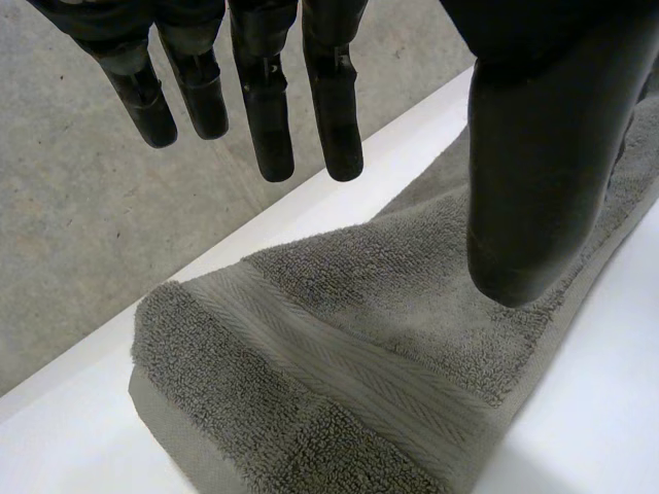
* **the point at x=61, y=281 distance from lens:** 58.9 centimetres
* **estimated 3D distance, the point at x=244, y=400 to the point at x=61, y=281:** 53.0 centimetres
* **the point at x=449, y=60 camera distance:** 87.3 centimetres
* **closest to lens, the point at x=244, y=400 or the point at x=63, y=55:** the point at x=244, y=400
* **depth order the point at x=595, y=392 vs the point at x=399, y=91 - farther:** the point at x=399, y=91
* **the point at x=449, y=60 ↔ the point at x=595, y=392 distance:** 85.4 centimetres
